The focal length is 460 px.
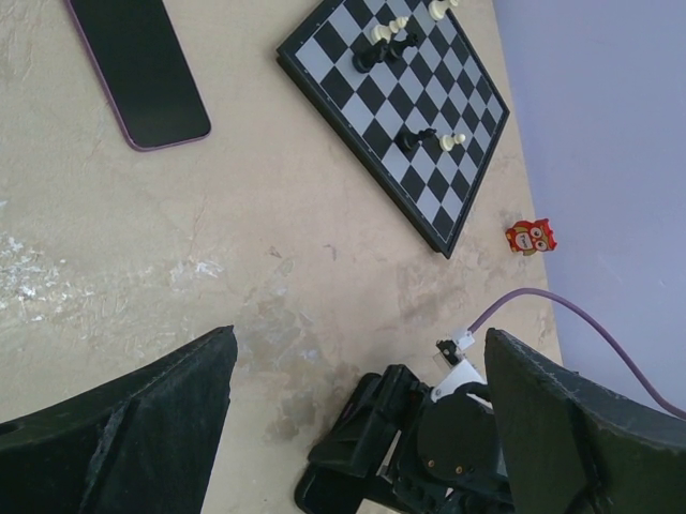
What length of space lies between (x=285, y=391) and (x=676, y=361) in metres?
0.65

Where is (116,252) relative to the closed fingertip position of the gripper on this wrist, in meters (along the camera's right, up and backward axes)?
(-0.172, 0.029, -0.207)

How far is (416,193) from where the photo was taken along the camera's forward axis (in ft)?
1.82

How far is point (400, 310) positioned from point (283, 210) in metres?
0.19

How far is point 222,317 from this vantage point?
402 mm

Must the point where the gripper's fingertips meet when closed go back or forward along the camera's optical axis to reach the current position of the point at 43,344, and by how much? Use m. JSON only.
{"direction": "forward", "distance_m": 0.172}

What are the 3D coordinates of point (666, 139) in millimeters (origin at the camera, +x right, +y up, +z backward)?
(487, 177, -649)

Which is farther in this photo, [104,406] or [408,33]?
[408,33]

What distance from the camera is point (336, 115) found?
48.3 cm

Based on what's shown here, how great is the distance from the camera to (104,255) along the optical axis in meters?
0.35

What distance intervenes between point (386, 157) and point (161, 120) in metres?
0.24

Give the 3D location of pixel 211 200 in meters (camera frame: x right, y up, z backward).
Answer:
(-0.112, 0.048, -0.407)

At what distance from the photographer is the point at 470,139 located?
0.65 metres

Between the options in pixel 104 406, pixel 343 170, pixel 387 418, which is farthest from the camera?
pixel 343 170

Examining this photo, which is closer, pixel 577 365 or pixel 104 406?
pixel 104 406

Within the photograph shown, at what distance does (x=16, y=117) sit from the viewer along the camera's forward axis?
32.6cm

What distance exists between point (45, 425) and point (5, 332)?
28.5 cm

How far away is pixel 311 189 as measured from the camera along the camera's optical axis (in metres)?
0.48

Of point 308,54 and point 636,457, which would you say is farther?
point 308,54

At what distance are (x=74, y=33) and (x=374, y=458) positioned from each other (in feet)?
1.34

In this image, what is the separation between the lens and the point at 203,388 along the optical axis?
0.402 feet

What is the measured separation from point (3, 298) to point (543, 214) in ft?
2.53

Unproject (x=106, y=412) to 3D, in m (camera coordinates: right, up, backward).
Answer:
(-0.041, -0.027, -0.084)

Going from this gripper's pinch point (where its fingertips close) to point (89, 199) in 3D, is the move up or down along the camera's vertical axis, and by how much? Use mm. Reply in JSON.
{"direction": "up", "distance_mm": 67}

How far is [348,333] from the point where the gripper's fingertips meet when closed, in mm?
346

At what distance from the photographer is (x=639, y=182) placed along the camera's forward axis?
2.245 ft

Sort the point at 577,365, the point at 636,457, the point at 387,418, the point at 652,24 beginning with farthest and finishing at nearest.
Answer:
the point at 577,365, the point at 652,24, the point at 387,418, the point at 636,457
